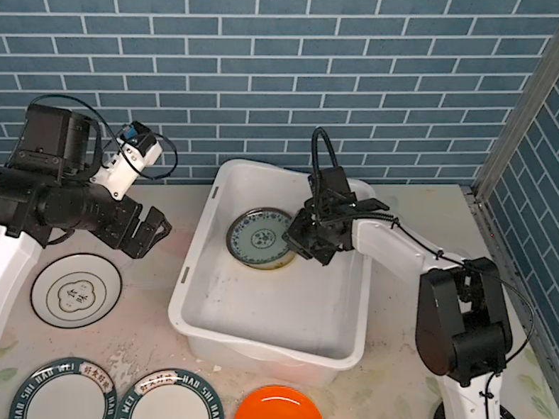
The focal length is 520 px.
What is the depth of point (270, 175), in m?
1.09
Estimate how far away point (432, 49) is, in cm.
100.5
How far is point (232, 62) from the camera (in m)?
1.02
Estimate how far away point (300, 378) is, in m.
0.92
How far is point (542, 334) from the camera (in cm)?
105.0
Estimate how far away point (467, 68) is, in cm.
102.9
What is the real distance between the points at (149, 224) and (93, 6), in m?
0.51
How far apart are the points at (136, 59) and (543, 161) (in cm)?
84.3
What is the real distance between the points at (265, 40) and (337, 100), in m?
0.21
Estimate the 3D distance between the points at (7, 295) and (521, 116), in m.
1.09
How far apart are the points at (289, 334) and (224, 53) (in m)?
0.55
